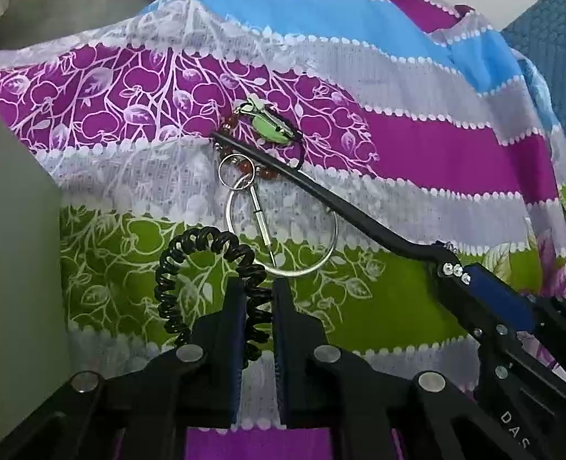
the green charm at (270, 125) depth value (cm): 19.4
spatial distance the green charm at (270, 125) to the patterned cloth at (375, 92) (cm): 10.5
sensor-to-patterned cloth at (375, 92) distance (cm): 24.5
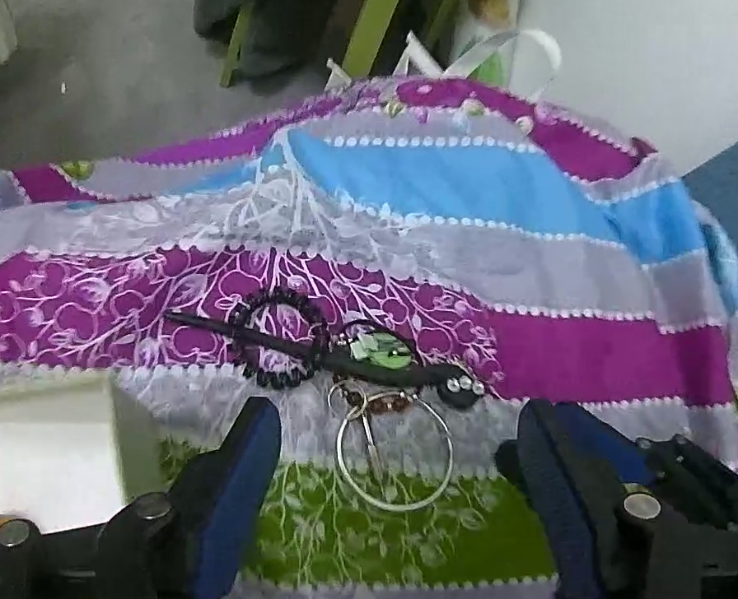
the small charms at (378, 401) depth value (cm): 26.8
spatial distance the small charms at (378, 401) to the surface at (400, 452) (cm): 3.1
sensor-to-surface at (357, 85) distance (cm): 41.4
